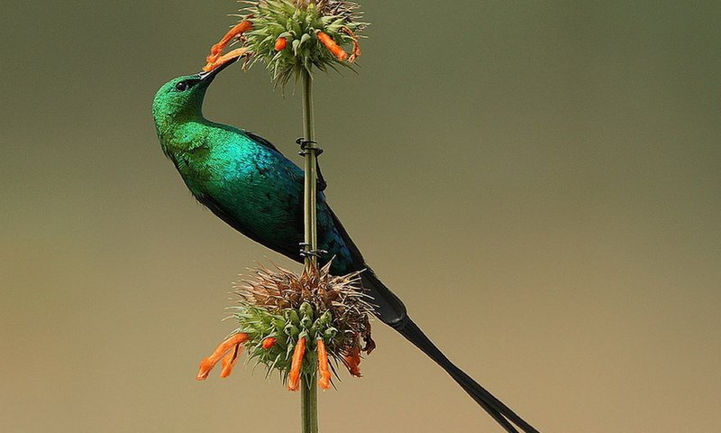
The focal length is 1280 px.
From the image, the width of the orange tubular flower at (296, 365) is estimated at 5 millimetres.
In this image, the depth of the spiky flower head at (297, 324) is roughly 555 millimetres.
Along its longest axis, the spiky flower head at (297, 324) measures 74 millimetres.
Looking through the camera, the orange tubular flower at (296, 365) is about 535 millimetres away.
